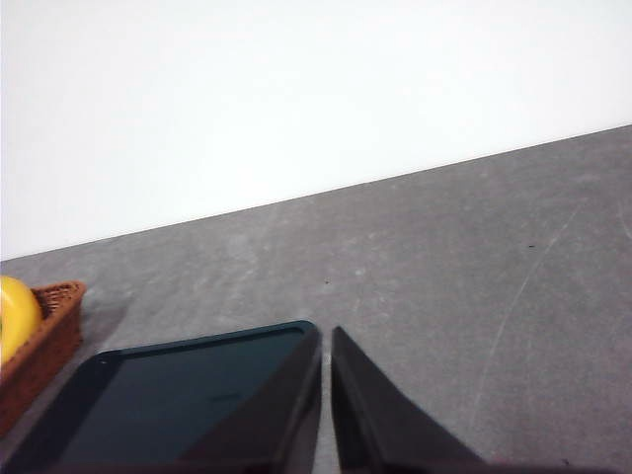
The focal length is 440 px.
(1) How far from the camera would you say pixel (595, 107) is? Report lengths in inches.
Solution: 25.5 in.
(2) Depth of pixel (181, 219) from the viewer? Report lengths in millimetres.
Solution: 794 mm.
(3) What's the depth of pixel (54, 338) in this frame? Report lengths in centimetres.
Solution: 48.1 cm.
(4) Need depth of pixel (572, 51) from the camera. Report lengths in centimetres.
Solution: 61.6 cm.
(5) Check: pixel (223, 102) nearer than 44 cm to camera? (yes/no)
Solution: No.
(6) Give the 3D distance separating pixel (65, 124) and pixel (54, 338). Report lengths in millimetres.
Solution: 406 mm.
